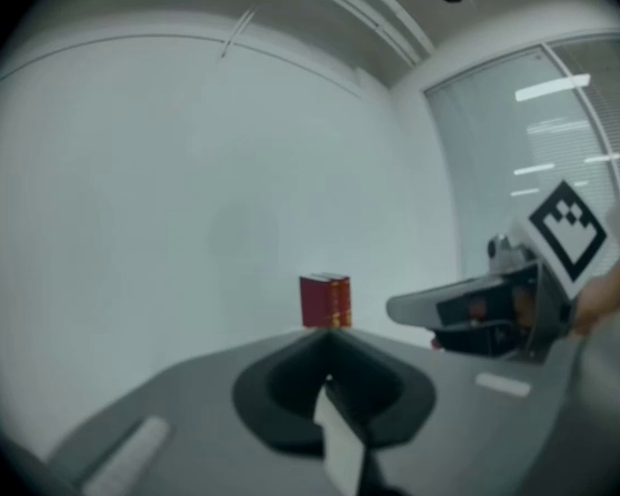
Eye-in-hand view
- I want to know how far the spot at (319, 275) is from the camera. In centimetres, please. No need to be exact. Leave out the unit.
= 59
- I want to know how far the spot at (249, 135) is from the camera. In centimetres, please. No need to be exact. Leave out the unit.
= 54
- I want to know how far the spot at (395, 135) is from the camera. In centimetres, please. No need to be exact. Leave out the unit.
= 106
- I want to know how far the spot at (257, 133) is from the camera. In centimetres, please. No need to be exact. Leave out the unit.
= 56
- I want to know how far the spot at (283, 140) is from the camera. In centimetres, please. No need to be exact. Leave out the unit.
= 61
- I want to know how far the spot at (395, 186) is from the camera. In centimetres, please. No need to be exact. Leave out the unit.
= 97
